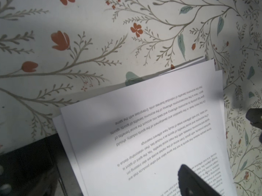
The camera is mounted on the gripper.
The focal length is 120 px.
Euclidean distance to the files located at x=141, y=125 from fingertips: 59 mm.
